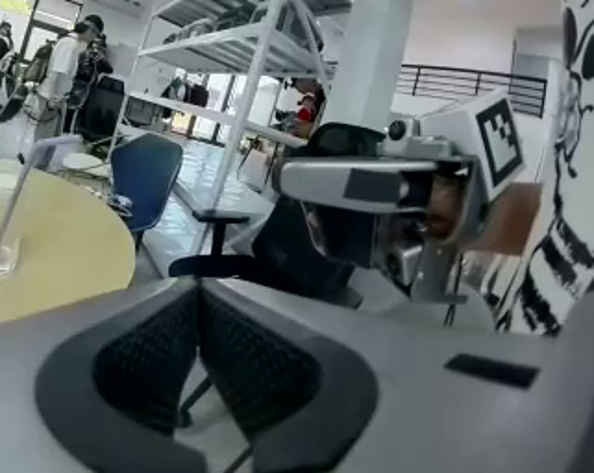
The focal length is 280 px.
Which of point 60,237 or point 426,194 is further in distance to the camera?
point 60,237

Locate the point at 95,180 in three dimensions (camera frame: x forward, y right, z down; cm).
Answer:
(137.3, -119.6, -27.9)

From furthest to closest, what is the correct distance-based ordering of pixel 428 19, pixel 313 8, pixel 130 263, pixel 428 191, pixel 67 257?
pixel 428 19
pixel 313 8
pixel 130 263
pixel 67 257
pixel 428 191

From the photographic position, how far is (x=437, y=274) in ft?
0.747

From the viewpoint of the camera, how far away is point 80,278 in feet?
1.127

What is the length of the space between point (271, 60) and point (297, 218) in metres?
0.956

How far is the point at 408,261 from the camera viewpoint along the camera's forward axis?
228mm

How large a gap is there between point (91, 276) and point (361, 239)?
377 mm

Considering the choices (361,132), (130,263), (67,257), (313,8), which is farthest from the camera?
(313,8)

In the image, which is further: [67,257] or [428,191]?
[67,257]

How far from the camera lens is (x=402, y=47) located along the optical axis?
126.4 cm

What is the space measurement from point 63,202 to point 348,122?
1180mm

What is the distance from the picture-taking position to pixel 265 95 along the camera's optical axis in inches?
253.74

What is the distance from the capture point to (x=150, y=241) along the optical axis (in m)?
1.846

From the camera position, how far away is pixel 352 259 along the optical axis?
0.259 meters

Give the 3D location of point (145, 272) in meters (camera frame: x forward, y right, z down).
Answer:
(1.634, -0.918, 0.276)

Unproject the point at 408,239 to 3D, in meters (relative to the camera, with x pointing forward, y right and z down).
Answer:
(0.235, 0.087, 0.005)

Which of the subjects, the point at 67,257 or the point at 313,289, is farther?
the point at 313,289

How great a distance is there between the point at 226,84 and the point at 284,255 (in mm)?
6080

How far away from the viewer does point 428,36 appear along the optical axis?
568.2cm

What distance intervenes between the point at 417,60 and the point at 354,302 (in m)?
7.332

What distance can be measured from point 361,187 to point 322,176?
0.025 m

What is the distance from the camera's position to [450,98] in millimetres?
6097
